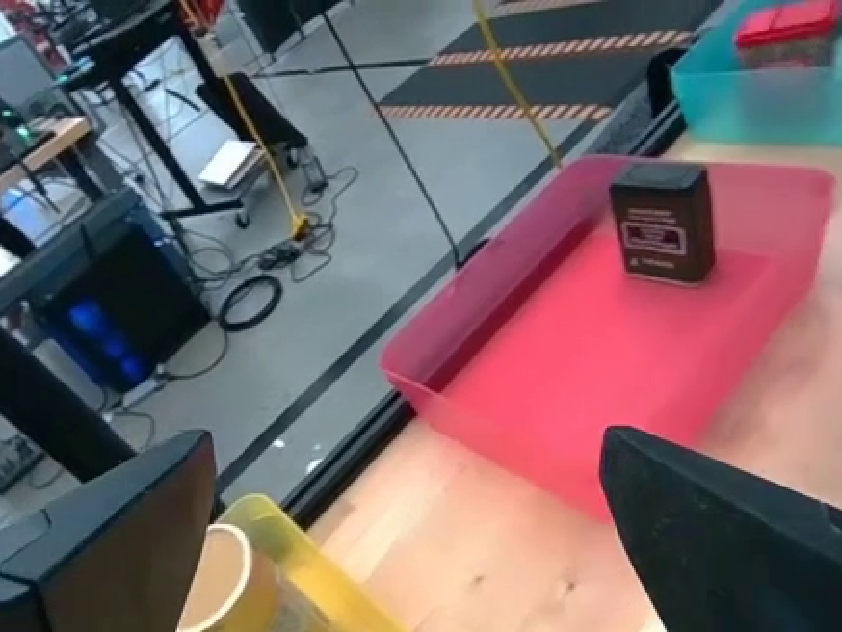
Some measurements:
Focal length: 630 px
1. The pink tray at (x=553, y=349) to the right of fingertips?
yes
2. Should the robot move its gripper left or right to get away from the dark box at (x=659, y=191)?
left
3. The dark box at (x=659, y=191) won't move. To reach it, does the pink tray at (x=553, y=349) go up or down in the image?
up
